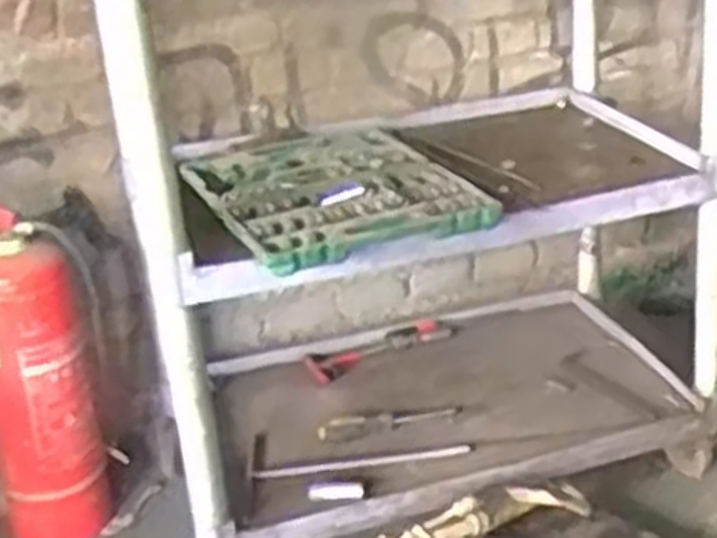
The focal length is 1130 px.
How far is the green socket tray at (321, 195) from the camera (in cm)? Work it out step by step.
Opposite edges: (178, 166), (502, 215)
Actual size ≈ 39.5 cm
Size in pixels = √((502 − 178)² + (215 − 166)²) = 328 px
Distance = focal length × actual size / size in pixels = 1130 × 39.5 / 328 = 136.1 cm
